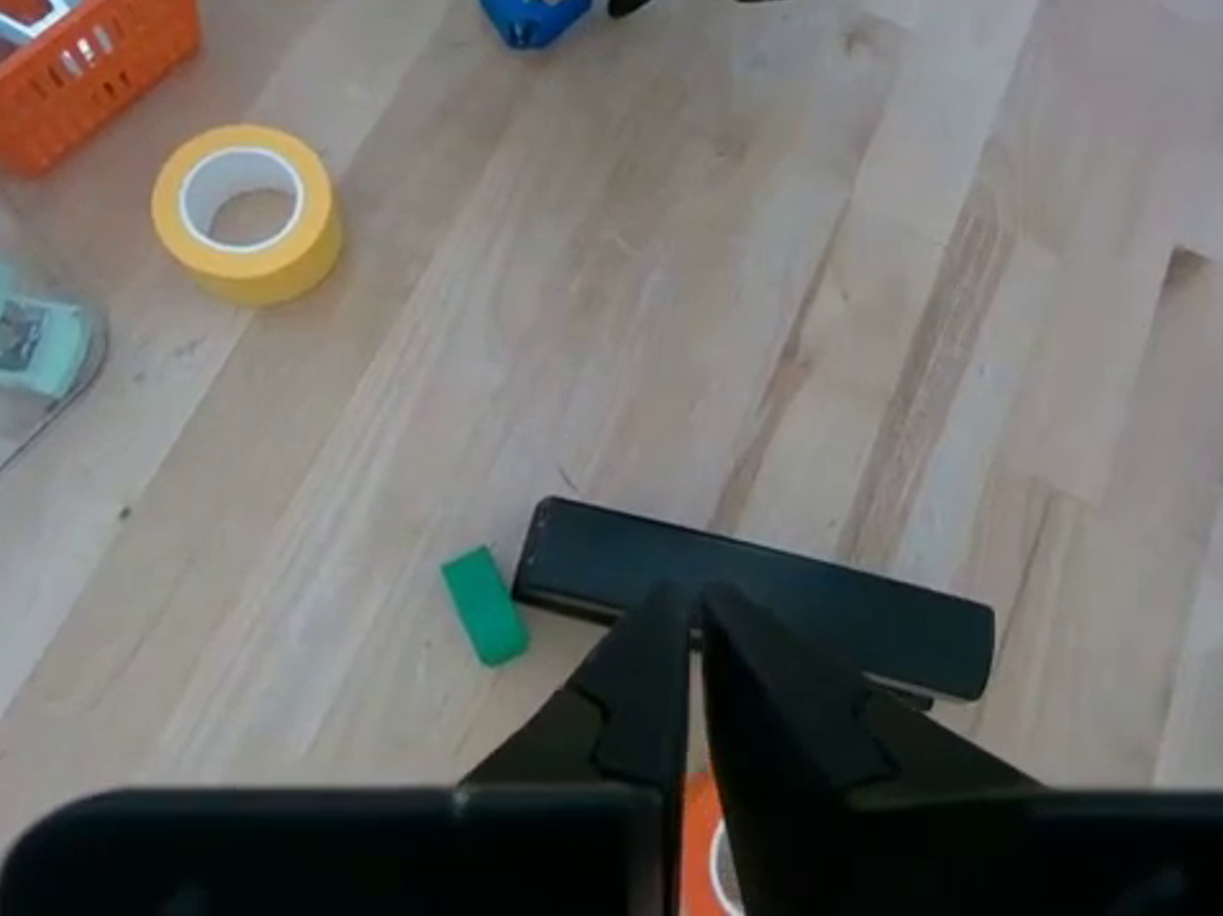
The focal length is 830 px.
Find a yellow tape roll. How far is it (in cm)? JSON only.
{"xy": [242, 157], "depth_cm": 30.4}
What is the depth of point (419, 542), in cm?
29.6
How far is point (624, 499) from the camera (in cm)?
30.8
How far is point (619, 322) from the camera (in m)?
0.33
